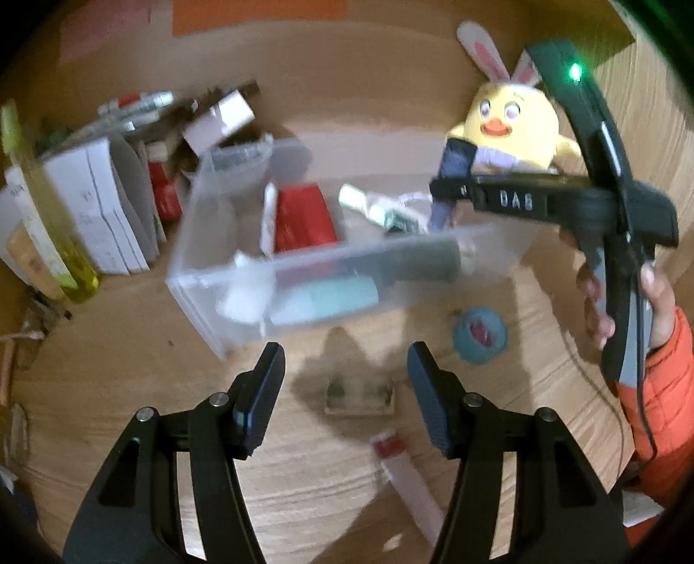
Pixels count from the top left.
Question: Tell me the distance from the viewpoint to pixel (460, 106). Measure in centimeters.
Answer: It's 33.8 cm away.

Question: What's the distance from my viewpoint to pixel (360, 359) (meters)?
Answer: That's 0.167 m.

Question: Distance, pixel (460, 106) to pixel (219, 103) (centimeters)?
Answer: Best guess: 35.8 cm.

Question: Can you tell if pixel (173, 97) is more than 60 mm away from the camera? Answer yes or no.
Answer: Yes.

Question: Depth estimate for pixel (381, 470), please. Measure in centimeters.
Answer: Roughly 12.0 cm from the viewpoint.

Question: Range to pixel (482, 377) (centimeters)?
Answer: 16.0 cm.

